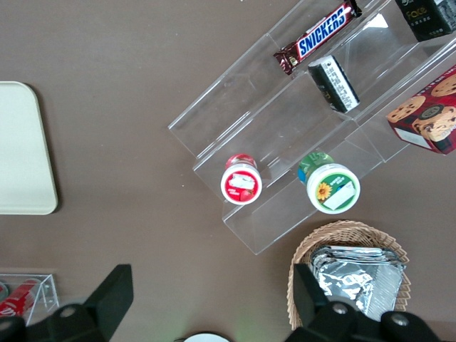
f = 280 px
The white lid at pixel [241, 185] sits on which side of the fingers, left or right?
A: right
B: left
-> A
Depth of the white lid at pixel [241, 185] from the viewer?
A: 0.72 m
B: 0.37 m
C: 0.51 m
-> B
